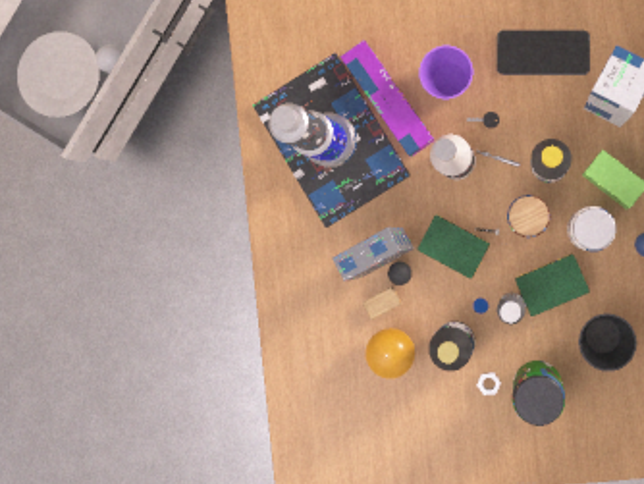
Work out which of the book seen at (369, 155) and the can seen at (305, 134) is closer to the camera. the can
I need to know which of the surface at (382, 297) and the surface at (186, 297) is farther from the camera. the surface at (186, 297)
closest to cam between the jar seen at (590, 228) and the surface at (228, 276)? the jar seen at (590, 228)
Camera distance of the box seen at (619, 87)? ~1.30 m
